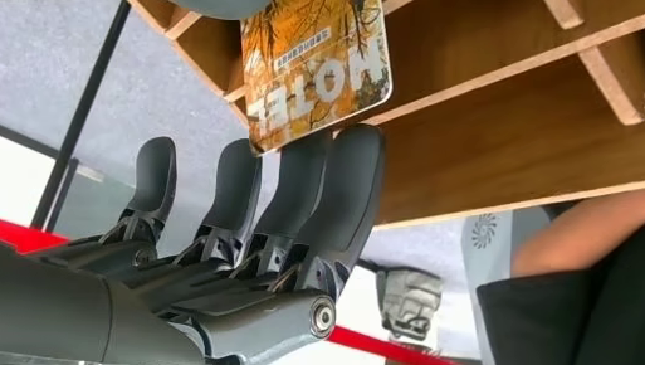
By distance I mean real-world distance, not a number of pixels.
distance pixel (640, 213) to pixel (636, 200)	0.016 meters
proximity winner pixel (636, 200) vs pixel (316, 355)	Pixel (636, 200)
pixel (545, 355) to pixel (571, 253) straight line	0.136 meters
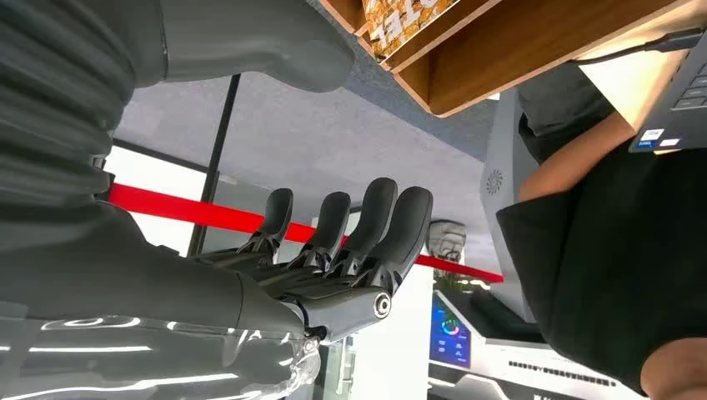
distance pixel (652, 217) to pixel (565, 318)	0.226 meters
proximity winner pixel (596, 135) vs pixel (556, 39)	Pixel (556, 39)
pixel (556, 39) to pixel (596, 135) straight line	0.622 meters
